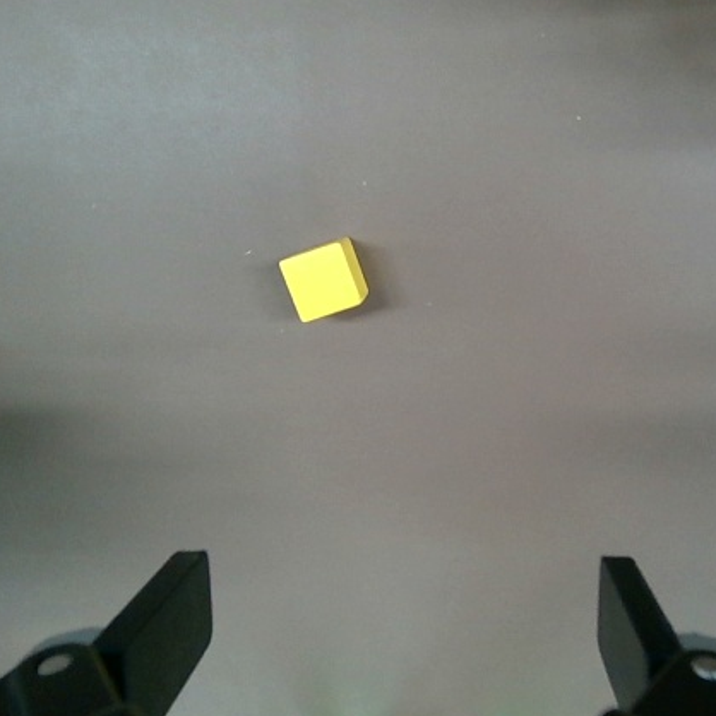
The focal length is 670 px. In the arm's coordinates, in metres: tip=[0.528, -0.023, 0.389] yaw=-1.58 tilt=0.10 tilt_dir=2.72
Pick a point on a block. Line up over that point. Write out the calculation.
Block: pixel (326, 285)
Spot straight below the gripper: (454, 307)
Offset right in the image ≈ -0.094 m
Offset up in the image ≈ 0.027 m
Image right, in the arm's axes = (cos(yaw), sin(yaw)) = (cos(-1.58), sin(-1.58)) = (-0.009, -1.000)
Image up, in the arm's axes = (-sin(yaw), cos(yaw)) = (1.000, -0.009)
Move = offset right × image right + offset up × image up = -0.094 × (-0.009, -1.000) + 0.027 × (1.000, -0.009) = (0.028, 0.094) m
Goal = tip + move = (0.528, -0.023) + (0.028, 0.094) = (0.556, 0.071) m
Distance to move = √(0.028² + 0.094²) = 0.098 m
Already lined up (within 0.02 m)? 0.098 ≥ 0.02, so no
